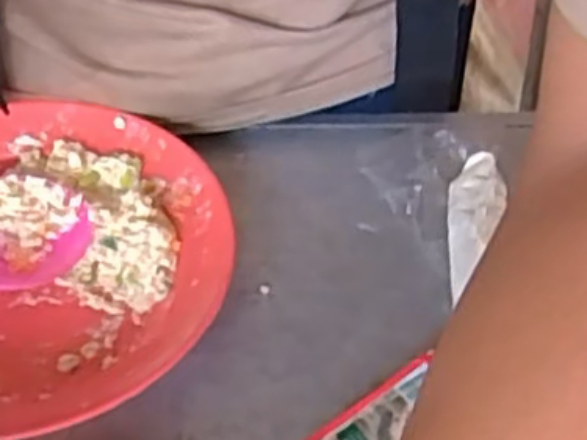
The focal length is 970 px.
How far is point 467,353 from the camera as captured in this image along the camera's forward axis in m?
0.267

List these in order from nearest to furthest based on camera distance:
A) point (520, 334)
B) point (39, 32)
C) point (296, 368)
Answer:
point (520, 334)
point (296, 368)
point (39, 32)

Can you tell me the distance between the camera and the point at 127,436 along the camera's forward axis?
1.414 ft

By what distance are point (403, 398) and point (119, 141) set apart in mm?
208

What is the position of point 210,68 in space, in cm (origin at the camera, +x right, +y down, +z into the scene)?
(-4.4, -8.1, 51.7)

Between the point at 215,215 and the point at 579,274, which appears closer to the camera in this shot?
the point at 579,274

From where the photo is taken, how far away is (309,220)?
0.517 m

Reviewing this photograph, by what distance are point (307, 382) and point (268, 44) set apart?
0.183 metres

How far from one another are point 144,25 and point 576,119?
286mm

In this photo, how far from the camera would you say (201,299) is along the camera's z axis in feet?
1.465

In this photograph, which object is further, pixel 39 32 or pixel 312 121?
pixel 312 121

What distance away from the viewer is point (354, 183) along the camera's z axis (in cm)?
53.4

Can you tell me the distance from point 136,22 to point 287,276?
0.512 feet

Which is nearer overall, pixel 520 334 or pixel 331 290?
pixel 520 334

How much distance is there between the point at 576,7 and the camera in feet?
0.882

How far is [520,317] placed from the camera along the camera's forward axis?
0.259 metres

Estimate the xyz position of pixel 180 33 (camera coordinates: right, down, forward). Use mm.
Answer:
(-59, -98, 510)

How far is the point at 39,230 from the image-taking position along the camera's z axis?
48.8 centimetres

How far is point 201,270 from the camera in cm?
46.2

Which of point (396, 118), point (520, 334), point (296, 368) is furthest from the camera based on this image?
point (396, 118)

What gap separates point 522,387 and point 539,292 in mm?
28

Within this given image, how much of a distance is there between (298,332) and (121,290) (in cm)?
9.0

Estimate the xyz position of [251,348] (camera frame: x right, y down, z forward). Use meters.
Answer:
(-0.020, 0.061, 0.461)
